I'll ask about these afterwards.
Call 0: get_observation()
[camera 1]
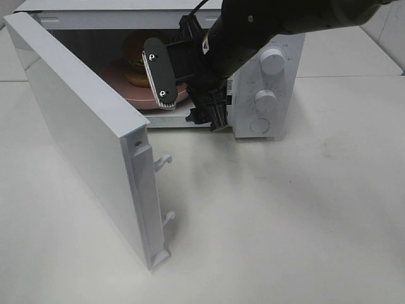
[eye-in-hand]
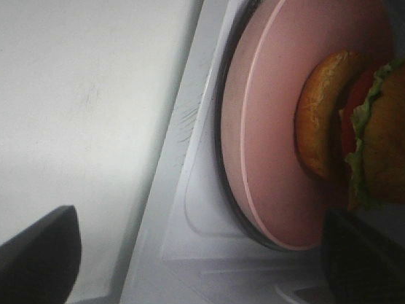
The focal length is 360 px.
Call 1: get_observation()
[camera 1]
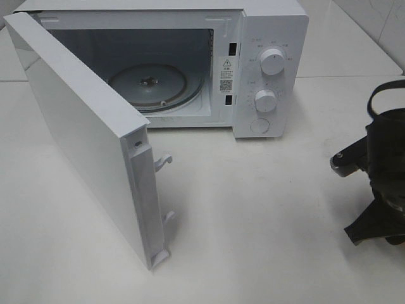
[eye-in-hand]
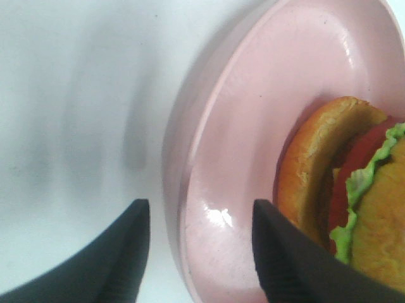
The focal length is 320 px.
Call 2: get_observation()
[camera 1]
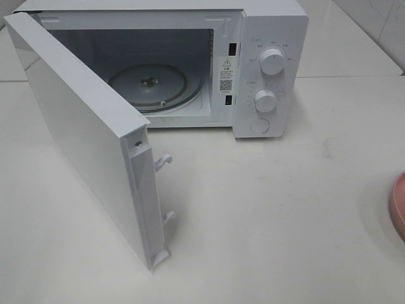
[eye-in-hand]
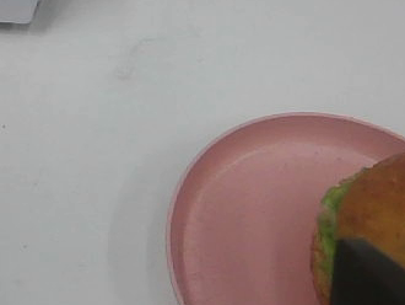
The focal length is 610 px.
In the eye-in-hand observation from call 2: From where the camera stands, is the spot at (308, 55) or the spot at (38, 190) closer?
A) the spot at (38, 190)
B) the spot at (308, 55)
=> A) the spot at (38, 190)
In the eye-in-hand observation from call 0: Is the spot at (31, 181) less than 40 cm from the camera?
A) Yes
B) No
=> A) Yes
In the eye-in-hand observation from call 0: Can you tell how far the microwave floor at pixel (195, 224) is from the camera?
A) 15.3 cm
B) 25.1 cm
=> B) 25.1 cm
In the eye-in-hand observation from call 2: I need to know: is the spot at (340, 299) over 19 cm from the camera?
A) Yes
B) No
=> B) No
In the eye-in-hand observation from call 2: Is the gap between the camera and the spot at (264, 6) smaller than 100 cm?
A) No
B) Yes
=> B) Yes
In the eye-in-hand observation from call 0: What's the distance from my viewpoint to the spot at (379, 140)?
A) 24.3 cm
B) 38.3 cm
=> A) 24.3 cm
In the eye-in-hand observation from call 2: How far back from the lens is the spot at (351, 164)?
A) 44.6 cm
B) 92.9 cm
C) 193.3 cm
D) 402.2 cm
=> A) 44.6 cm
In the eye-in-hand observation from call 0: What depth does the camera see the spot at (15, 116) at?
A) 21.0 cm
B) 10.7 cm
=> A) 21.0 cm
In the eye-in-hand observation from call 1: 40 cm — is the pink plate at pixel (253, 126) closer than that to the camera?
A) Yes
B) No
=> A) Yes
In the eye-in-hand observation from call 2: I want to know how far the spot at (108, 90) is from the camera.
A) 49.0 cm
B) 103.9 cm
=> A) 49.0 cm
